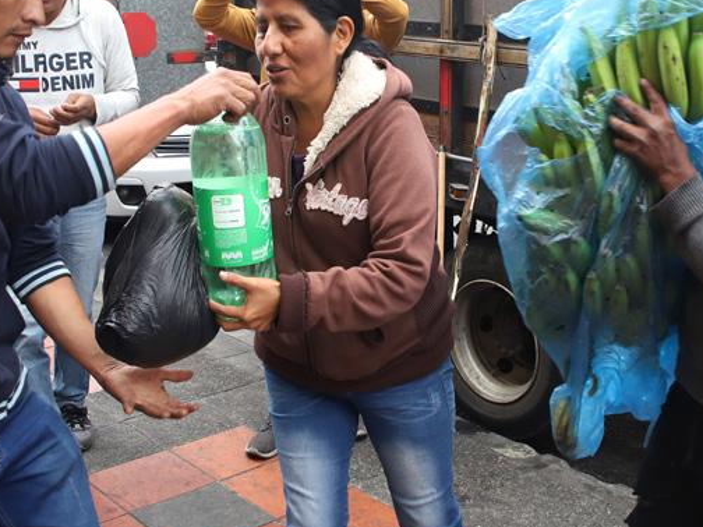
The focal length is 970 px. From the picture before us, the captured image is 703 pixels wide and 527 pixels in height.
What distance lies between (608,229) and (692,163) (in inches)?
9.2

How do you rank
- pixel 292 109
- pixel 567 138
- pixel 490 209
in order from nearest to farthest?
pixel 567 138, pixel 292 109, pixel 490 209

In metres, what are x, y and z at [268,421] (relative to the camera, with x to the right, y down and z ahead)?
(-0.37, 0.70, 4.41)

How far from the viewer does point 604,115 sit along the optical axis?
6.56ft

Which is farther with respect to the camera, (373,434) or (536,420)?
(536,420)

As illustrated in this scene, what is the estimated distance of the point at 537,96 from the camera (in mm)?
2048

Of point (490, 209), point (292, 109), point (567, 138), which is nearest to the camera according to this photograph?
point (567, 138)

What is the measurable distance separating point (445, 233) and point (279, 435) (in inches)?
95.5

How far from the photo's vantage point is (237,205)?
1.91m

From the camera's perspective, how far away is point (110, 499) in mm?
3832

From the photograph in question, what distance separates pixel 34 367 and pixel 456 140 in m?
2.22

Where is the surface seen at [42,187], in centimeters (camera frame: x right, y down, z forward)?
(-56, -14, 177)

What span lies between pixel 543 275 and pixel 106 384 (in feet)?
3.37

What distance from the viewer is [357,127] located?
2.27 metres

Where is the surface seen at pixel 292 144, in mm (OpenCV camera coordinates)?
(-147, -296, 2394)

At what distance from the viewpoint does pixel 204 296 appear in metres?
2.02

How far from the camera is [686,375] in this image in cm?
227

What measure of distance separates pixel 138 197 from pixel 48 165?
584 cm

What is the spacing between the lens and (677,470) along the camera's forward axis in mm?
2363

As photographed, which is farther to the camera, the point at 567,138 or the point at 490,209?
the point at 490,209

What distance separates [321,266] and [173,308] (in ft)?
1.67

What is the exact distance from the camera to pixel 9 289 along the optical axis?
219 cm
